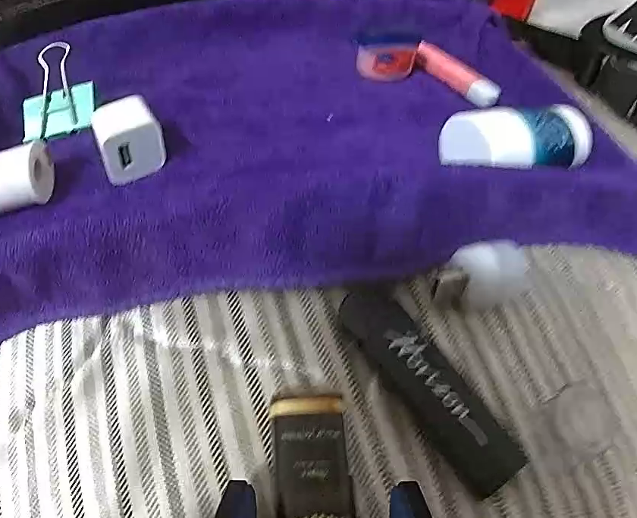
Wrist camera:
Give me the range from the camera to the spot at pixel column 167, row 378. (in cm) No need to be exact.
About 14 cm.
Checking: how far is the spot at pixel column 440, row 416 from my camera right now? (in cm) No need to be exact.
About 13 cm.
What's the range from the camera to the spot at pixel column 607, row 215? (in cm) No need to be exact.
About 18 cm.
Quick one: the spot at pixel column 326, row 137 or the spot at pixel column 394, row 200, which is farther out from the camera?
The spot at pixel column 326, row 137.
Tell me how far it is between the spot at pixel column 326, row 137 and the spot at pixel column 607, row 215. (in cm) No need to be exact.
About 14 cm.
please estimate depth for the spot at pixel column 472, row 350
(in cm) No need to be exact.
About 16 cm.
